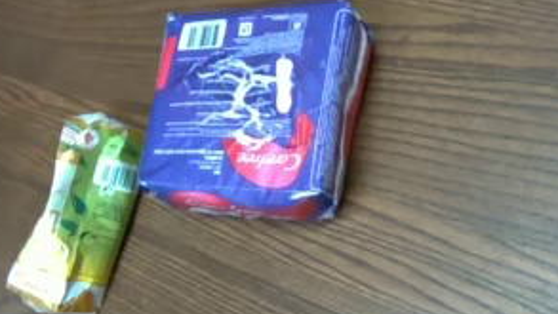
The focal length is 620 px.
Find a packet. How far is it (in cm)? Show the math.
Location: (59, 276)
Edge pixels: (46, 312), (117, 121)
Size in the image = sqrt((117 - 46)**2 + (312 - 121)**2) = 204 px
Actual size ~ 13.5 cm
Distance = focal length * actual size / size in the image = 620 * 13.5 / 204 = 41.0 cm
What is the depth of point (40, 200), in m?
0.48
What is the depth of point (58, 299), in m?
0.40
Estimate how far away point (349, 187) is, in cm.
38.0
